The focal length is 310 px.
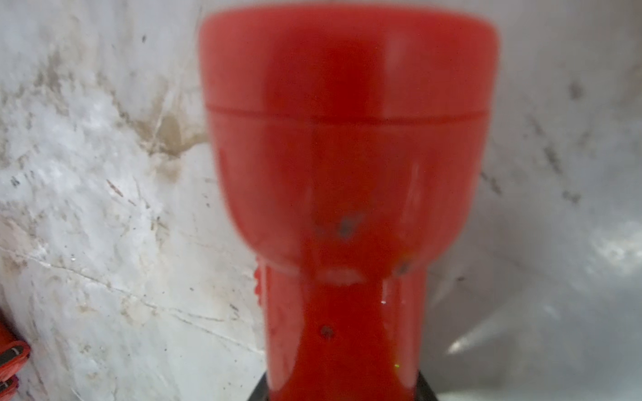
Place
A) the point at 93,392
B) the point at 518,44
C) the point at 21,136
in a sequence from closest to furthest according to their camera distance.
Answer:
the point at 518,44 → the point at 21,136 → the point at 93,392

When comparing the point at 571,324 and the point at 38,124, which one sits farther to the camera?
the point at 38,124

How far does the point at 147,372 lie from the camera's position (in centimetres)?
16.5

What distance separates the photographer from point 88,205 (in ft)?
0.467

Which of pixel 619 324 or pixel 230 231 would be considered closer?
pixel 619 324

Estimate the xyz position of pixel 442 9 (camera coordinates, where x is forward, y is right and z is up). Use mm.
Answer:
(63, 25, 37)

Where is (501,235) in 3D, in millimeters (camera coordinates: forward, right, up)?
(69, 43, -8)

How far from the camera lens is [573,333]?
68 millimetres

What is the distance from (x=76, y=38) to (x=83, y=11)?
10 millimetres

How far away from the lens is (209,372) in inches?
5.48

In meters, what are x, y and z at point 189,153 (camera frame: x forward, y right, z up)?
(0.106, -0.043, 0.014)

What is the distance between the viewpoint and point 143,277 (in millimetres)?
140

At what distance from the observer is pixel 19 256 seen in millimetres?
191

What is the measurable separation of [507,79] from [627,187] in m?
0.031

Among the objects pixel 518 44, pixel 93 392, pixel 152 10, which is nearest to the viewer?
pixel 518 44

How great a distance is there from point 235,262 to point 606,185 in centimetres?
10.5

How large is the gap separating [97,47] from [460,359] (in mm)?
149

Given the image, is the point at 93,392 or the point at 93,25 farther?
the point at 93,392

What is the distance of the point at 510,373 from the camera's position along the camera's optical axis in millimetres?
77

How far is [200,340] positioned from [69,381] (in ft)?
0.505

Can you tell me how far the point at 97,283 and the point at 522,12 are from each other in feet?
0.641

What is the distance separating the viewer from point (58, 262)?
17.1 centimetres

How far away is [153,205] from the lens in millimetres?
123
